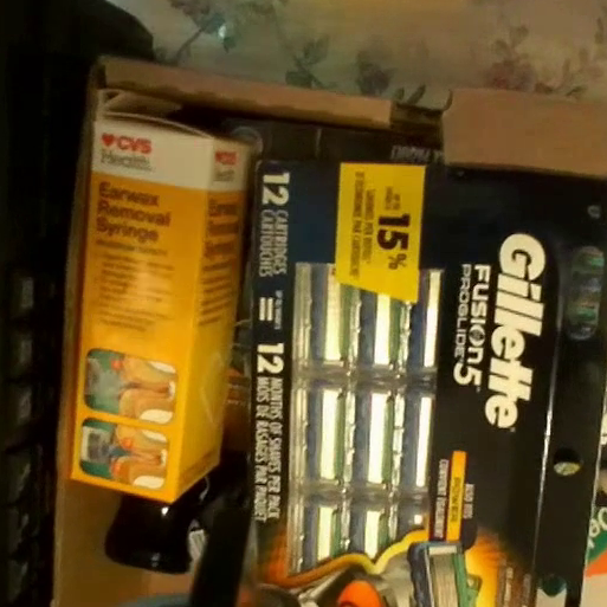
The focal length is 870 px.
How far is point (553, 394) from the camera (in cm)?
31.6
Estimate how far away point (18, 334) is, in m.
0.288
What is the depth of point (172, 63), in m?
0.377
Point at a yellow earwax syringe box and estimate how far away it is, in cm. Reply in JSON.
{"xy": [149, 305], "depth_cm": 30.2}
